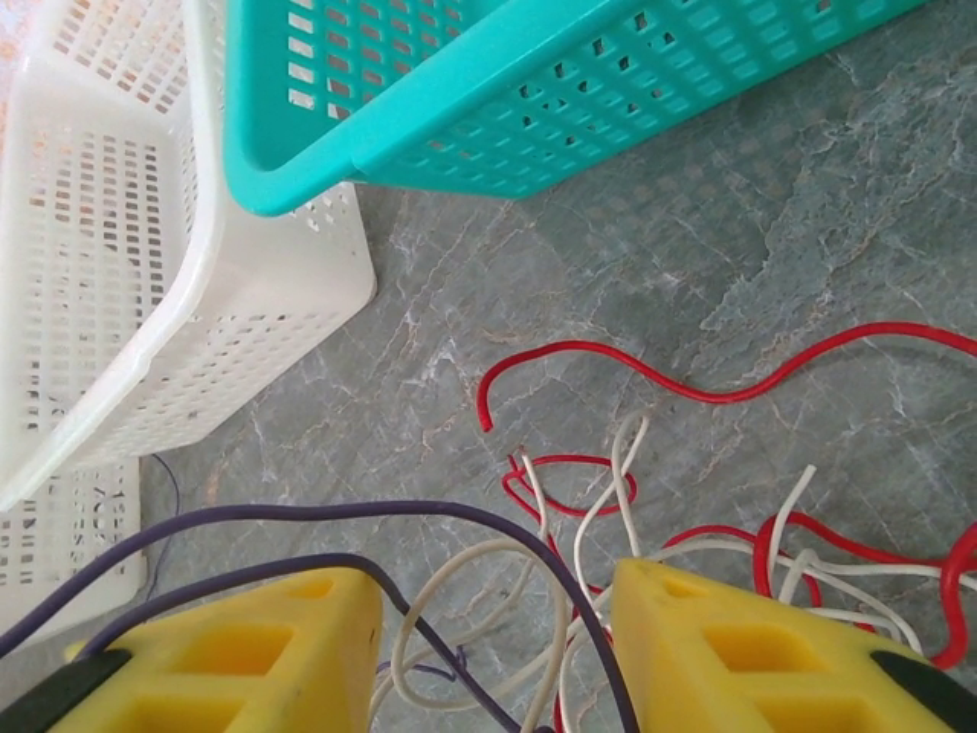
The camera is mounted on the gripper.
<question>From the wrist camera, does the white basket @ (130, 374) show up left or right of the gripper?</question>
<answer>left</answer>
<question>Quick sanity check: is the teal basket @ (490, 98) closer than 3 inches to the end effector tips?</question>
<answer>nope</answer>
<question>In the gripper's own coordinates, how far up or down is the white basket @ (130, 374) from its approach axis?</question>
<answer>1.0 inches down</answer>
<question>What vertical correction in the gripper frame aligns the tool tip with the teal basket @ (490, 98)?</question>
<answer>2.7 inches up</answer>
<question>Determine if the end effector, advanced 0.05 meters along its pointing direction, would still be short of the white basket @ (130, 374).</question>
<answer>yep</answer>
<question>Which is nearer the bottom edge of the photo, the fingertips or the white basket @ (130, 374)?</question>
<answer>the fingertips</answer>
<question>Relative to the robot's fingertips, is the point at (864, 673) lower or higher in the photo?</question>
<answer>lower</answer>
